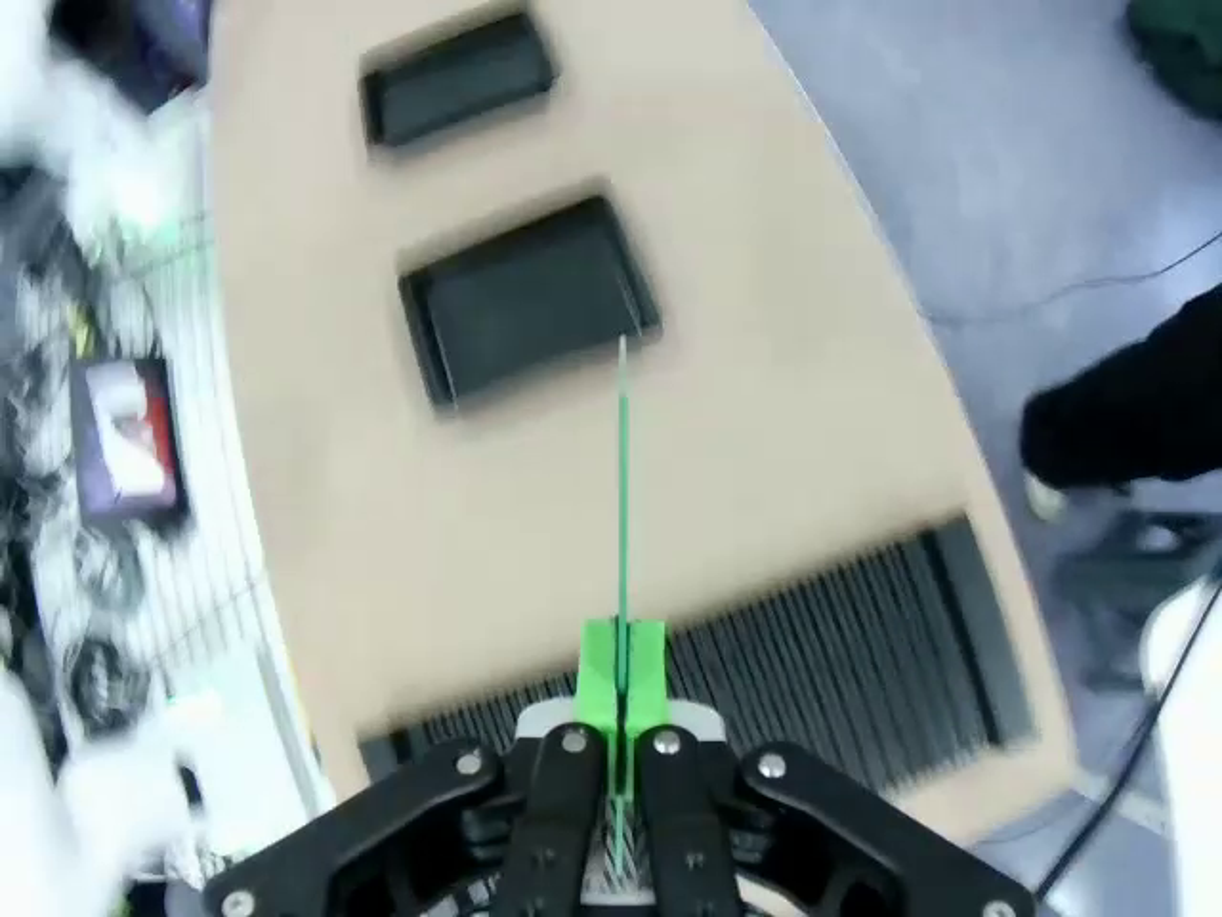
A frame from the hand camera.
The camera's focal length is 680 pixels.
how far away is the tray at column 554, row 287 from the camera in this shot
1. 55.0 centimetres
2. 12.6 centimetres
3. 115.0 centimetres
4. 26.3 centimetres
1.
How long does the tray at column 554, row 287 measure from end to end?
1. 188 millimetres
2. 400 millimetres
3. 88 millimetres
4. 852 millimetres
1.
